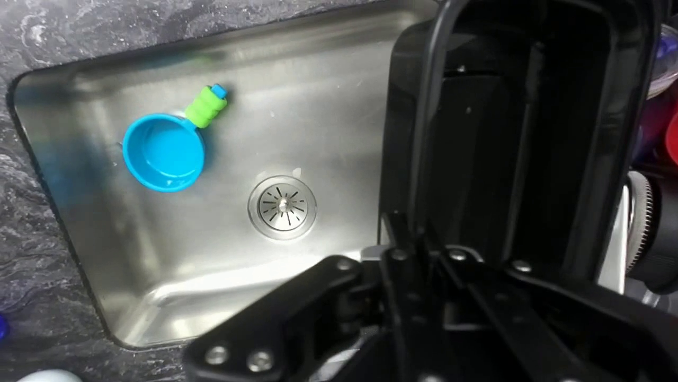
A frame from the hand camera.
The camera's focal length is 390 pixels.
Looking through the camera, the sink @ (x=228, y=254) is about 27.0 inches away.
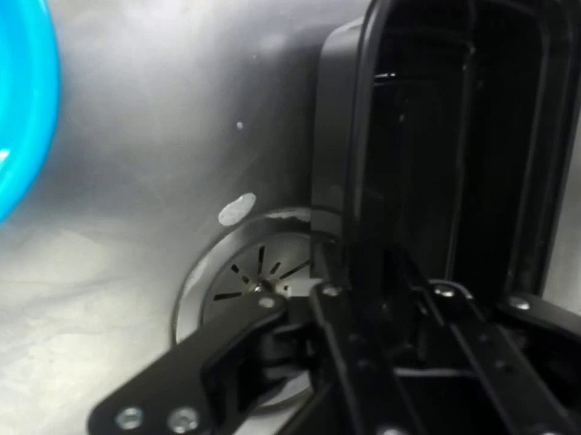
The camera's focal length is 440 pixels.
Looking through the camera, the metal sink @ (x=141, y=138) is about 6.7 inches away.
